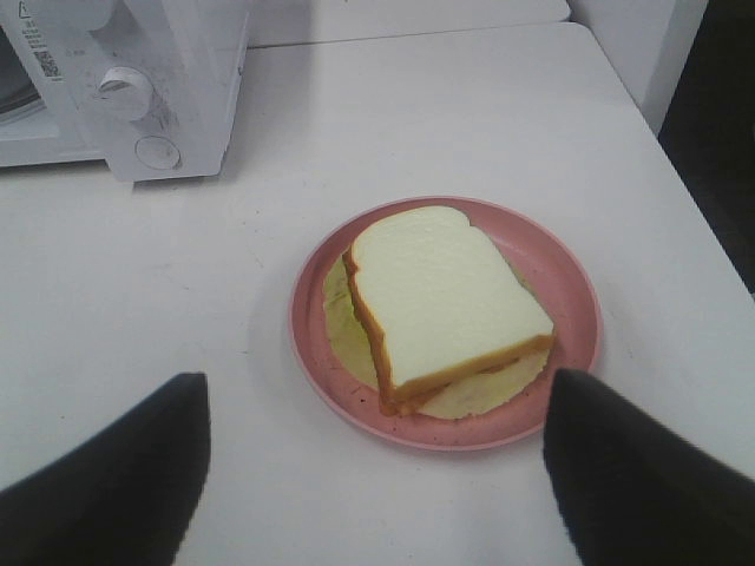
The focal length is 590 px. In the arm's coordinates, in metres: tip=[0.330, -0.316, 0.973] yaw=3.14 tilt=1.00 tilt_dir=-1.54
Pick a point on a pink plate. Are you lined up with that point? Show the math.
Pink plate: pixel (566, 277)
Going straight down, the gripper lands: below the picture
Offset right in the picture ≈ 0.131 m
Offset up in the picture ≈ 0.193 m
Picture right, in the arm's axes = (cos(yaw), sin(yaw)) = (cos(3.14), sin(3.14)) = (-1.000, 0.002)
Picture up, in the arm's axes = (-sin(yaw), cos(yaw)) = (-0.002, -1.000)
Move = offset right · picture right + offset up · picture up = 0.131 · (-1.000, 0.002) + 0.193 · (-0.002, -1.000) = (-0.131, -0.193) m
New position = tip + move = (0.330, -0.316) + (-0.131, -0.193) = (0.199, -0.509) m
Distance to move = √((-0.131)² + (-0.193)²) = 0.233 m
Lined up (within 0.02 m)? 0.233 ≥ 0.02, so no
